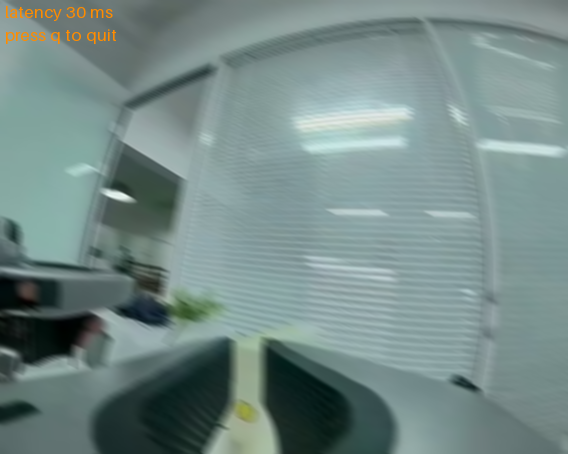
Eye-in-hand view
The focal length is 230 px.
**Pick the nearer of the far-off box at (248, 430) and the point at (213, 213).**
The far-off box at (248, 430), I think.

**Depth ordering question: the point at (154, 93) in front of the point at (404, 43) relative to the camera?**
no

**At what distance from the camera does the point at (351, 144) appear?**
The camera is 30.6in from the point at (351, 144).

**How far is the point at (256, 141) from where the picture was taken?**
Around 35.1in.

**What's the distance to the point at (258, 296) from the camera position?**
Its depth is about 28.6in.

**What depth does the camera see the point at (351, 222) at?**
The point at (351, 222) sits about 28.0in away.

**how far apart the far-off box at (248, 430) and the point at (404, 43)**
Looks like 53.8in.

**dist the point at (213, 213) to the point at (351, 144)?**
Around 22.7in, point to point.

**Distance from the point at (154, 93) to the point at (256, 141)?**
My estimate is 39.2in.

